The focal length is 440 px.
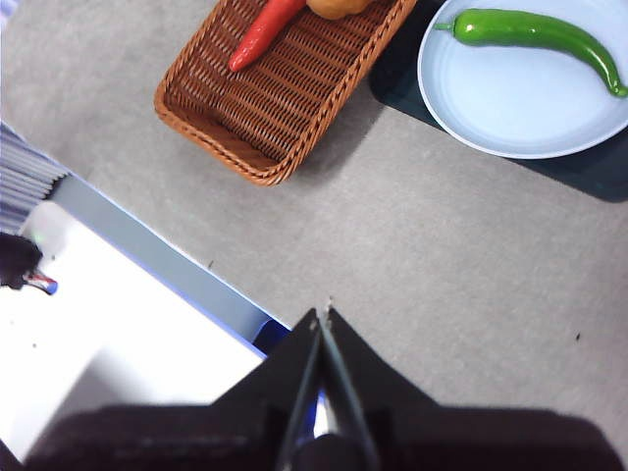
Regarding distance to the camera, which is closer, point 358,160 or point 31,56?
point 358,160

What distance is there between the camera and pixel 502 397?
355 mm

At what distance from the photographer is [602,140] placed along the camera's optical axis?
348 mm

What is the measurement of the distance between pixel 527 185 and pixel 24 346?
0.57 m

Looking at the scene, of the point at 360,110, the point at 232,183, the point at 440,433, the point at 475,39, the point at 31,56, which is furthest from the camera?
the point at 31,56

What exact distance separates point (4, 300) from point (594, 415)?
24.80 inches

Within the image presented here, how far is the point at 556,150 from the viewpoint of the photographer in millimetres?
364

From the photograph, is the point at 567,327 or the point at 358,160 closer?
the point at 567,327

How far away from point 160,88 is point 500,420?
1.604ft

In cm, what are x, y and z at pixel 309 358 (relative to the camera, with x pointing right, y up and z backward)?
(-0.3, -2.8, -9.8)

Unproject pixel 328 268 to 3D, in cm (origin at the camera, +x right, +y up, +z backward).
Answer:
(0.6, -3.3, -42.8)

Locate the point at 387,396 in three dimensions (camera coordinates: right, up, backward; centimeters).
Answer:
(1.2, -3.0, -8.1)

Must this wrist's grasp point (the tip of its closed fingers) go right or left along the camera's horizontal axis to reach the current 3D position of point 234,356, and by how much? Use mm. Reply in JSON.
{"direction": "left", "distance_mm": 87}

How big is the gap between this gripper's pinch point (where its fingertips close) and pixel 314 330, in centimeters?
1.4

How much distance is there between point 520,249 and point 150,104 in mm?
454

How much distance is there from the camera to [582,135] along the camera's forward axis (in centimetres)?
36.7

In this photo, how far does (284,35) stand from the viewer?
19.41 inches

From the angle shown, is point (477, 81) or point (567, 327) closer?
point (567, 327)

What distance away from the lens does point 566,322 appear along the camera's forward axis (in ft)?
1.16

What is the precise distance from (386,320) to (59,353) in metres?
0.37

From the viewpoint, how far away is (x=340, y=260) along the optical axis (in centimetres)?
42.6

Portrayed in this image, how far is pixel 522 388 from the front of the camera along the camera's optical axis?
1.156 feet

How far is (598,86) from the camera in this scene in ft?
1.25

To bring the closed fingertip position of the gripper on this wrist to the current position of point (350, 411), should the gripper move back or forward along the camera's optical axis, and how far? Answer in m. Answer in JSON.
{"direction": "back", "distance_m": 0.039}

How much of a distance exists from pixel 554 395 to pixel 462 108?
0.26 metres

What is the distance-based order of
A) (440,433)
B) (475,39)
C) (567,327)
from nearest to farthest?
(440,433) → (567,327) → (475,39)

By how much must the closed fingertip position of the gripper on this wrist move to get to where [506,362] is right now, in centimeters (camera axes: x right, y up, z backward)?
(14.9, -7.5, -23.7)
